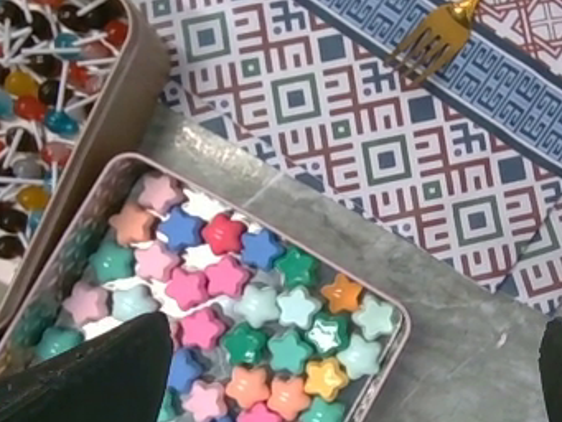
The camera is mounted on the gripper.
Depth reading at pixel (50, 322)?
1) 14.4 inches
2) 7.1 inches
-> 1)
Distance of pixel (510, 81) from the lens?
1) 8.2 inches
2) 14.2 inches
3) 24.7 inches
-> 2)
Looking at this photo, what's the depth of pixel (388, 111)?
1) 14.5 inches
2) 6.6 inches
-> 1)
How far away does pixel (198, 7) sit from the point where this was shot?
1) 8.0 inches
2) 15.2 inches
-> 2)
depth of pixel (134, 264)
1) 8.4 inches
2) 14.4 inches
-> 2)
